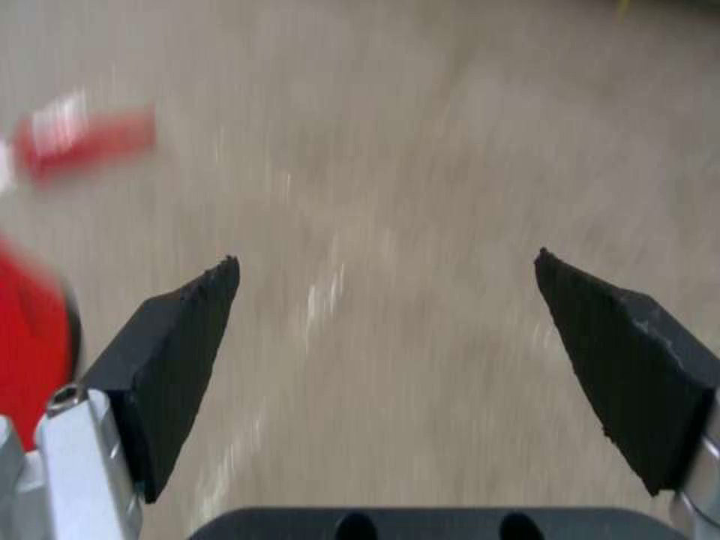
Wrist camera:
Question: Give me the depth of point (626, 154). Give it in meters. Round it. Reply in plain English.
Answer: From where the picture was taken, point (626, 154) is about 0.80 meters away.

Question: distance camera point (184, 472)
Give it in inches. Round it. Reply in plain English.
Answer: Point (184, 472) appears at a camera distance of 17 inches.

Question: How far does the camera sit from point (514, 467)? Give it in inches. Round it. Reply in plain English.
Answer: Point (514, 467) is at a depth of 18 inches.

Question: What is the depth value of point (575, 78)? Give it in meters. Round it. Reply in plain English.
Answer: Point (575, 78) has a depth from the camera of 0.94 meters.

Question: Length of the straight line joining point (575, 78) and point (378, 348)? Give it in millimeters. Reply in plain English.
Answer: Taking depth into account, point (575, 78) and point (378, 348) are 803 millimeters apart.

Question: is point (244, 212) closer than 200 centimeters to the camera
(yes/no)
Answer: yes

